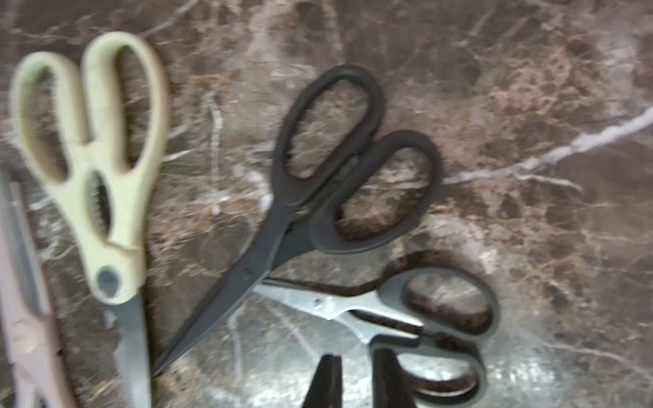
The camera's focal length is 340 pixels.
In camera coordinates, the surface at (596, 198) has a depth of 13 cm.
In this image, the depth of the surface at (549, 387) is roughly 14 cm.
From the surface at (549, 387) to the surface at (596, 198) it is 8 cm.
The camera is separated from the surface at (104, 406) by 20 cm.
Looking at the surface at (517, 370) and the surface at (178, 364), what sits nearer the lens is the surface at (517, 370).
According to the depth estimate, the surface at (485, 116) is 13 cm from the camera.
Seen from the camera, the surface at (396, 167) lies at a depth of 15 cm.
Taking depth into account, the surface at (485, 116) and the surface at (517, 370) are 10 cm apart.
